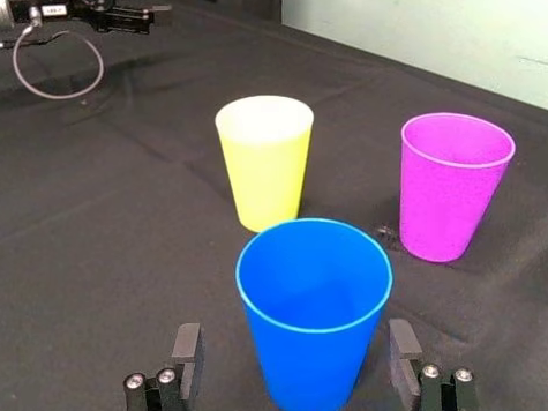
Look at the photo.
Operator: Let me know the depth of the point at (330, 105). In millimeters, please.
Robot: 491
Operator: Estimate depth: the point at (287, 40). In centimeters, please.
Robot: 66.2
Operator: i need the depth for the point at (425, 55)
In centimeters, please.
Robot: 85.0
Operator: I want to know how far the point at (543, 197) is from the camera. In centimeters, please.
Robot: 35.5
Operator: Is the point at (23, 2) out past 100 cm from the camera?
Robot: No
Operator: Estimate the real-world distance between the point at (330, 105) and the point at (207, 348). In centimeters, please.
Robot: 31.8
